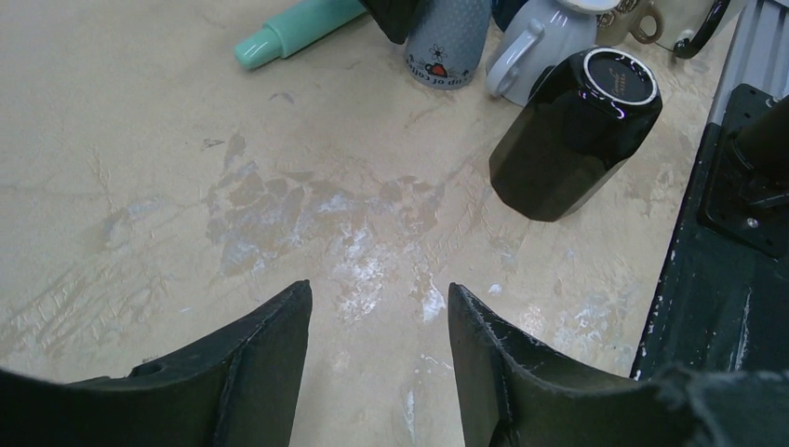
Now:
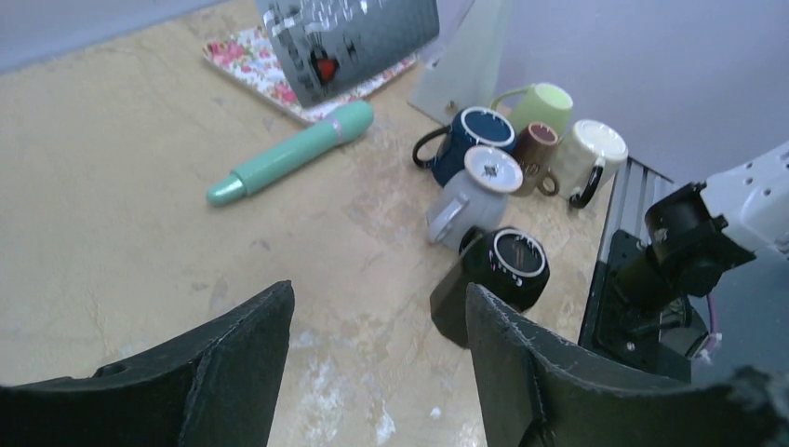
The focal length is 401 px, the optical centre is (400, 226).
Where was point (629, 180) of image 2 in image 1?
[758, 26]
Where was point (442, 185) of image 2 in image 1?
[504, 29]
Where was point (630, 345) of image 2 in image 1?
[751, 222]
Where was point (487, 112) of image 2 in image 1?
out of view
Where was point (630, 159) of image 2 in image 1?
[761, 1]
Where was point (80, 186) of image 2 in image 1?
[72, 32]
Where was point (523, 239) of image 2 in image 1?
[625, 60]
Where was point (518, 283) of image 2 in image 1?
[619, 115]
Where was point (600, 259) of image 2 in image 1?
[712, 121]
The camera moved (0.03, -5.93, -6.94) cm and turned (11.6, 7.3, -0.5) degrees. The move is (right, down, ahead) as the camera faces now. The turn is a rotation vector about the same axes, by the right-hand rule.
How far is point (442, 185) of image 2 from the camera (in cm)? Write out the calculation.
Same point in image 1: (504, 29)
Lens distortion: small
Corrected for the turn = (504, 29) rotated by (-11.6, -7.3, 0.5) degrees = (447, 126)
Disparity in y = 126 - 185 = -59 px
Pixels from centre = 126 - 226 = -100 px
Depth = (focal length × move down - pixels from centre × move ahead) / disparity = (401 × (-5.93) - (-100) × (-6.94)) / (-59) = (-2377.93 - 694) / (-59) = -3071.93 / (-59) = 52.1 cm
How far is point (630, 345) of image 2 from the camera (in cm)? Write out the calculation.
Same point in image 1: (751, 222)
Lens distortion: small
Corrected for the turn = (751, 222) rotated by (-11.6, -7.3, 0.5) degrees = (674, 303)
Disparity in x = 674 - 630 = 44 px
Pixels from centre = 674 - 400 = 274 px
Depth = (focal length × move right - pixels from centre × move ahead) / disparity = (401 × 0.03 - 274 × (-6.94)) / 44 = (12.03 - (-1901.56)) / 44 = 1913.59 / 44 = 43.5 cm
